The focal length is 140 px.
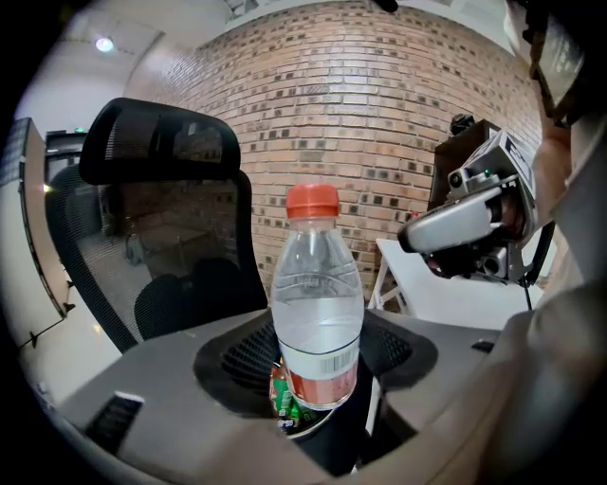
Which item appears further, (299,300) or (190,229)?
(190,229)

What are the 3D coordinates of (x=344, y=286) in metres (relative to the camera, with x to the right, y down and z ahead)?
(0.015, 0.024, 0.067)

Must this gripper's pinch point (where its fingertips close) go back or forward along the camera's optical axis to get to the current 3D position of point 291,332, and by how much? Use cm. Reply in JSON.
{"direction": "back", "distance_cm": 4.0}

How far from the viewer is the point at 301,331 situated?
67mm

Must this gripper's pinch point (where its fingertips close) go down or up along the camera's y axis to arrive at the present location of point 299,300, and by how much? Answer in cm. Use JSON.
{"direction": "up", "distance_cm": 2.3}

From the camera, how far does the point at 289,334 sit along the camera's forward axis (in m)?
0.071

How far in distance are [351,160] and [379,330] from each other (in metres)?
0.674

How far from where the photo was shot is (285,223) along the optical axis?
0.755m

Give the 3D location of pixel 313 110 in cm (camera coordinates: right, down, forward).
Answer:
(-0.4, -61.2, 54.7)

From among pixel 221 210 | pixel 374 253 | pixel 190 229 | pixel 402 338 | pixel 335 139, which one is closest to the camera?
pixel 402 338

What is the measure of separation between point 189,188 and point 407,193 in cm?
77.8

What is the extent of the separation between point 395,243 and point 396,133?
50.7cm

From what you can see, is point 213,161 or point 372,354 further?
point 213,161

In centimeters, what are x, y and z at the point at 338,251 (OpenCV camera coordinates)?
(1.2, 0.7, 7.0)

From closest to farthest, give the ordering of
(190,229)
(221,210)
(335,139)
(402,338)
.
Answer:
(402,338)
(190,229)
(221,210)
(335,139)

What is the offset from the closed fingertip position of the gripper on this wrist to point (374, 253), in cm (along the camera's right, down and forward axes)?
(29.6, 2.3, 58.2)

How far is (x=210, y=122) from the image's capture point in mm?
237

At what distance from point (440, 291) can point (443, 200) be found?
37.3 centimetres

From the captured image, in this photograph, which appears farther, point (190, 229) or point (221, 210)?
point (221, 210)

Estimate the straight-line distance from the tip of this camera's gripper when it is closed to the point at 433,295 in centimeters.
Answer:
32.4

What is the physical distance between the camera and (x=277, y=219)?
2.491ft

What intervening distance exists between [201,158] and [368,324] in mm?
405

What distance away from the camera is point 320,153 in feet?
1.999

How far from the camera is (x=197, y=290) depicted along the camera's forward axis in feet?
0.919

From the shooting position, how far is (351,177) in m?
0.613

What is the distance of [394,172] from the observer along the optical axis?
56.0 cm

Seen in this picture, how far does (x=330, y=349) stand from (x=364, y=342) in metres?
0.026
